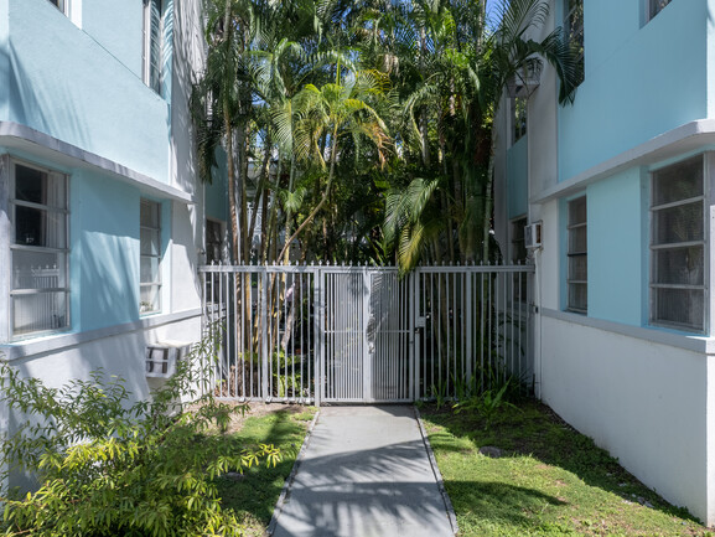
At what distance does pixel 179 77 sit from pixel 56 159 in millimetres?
3507

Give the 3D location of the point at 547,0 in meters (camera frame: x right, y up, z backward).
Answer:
(2.81, 3.97, -7.81)

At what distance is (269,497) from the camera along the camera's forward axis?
488 cm

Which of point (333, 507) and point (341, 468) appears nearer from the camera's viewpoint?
point (333, 507)

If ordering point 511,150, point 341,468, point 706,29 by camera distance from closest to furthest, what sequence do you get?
1. point 706,29
2. point 341,468
3. point 511,150

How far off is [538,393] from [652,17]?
5.35 metres

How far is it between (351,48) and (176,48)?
2.50 metres

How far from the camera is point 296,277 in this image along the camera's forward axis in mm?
8896

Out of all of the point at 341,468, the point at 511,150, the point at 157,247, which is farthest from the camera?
the point at 511,150

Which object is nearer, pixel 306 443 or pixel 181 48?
pixel 306 443

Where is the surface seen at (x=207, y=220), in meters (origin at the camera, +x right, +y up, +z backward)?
(-2.84, 0.92, -9.79)

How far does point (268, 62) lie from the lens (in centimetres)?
715

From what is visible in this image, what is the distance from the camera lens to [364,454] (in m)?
6.09

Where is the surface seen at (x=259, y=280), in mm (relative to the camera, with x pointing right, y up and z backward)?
(-1546, -196, -8171)

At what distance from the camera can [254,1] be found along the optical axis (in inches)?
294

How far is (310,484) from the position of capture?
17.2ft

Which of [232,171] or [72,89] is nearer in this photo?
[72,89]

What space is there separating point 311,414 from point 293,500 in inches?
108

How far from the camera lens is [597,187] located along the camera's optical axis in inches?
245

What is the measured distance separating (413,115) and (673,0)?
151 inches

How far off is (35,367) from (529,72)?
7544 mm

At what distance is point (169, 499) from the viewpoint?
3.46 m

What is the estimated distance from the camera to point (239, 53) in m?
7.83
